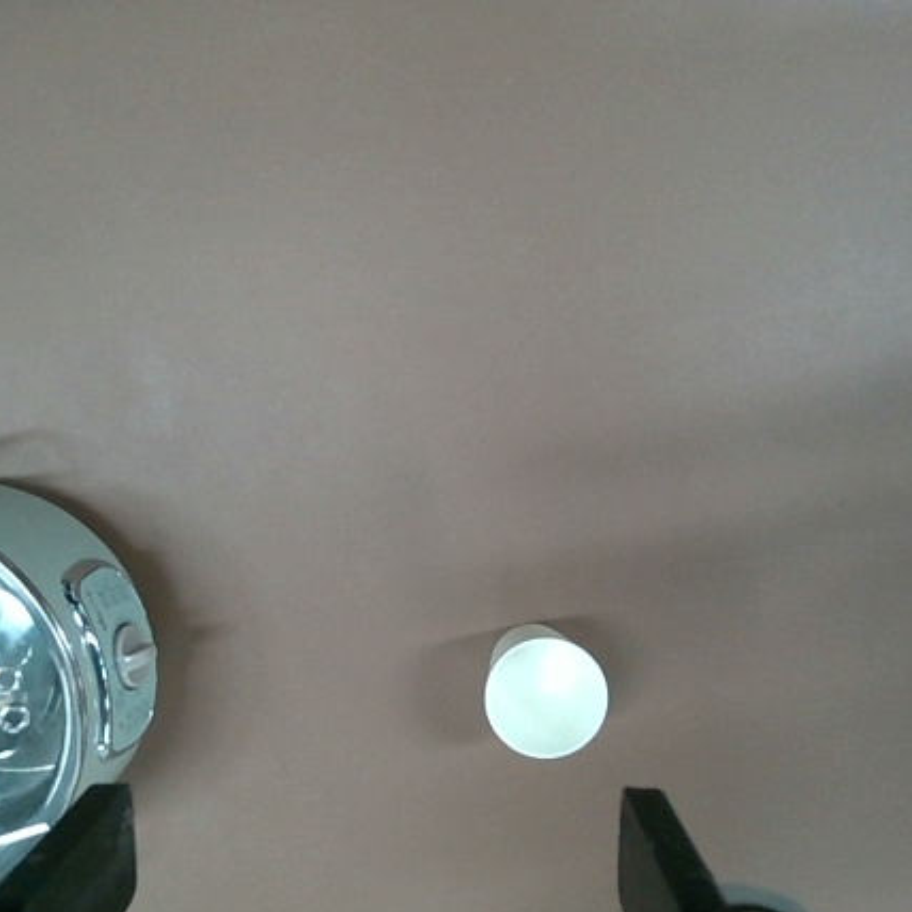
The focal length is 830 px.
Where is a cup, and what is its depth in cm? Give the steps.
Pixel: (546, 693)
Opposite edges: (484, 692), (608, 692)
Size in pixels = 608 - 484 = 124 px
Physical size ~ 7.7 cm
Depth = focal length * physical size / size in pixels = 830 * 7.7 / 124 = 51.5 cm
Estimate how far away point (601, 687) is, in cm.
51.4
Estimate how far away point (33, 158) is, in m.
0.557
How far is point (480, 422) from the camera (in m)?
0.578
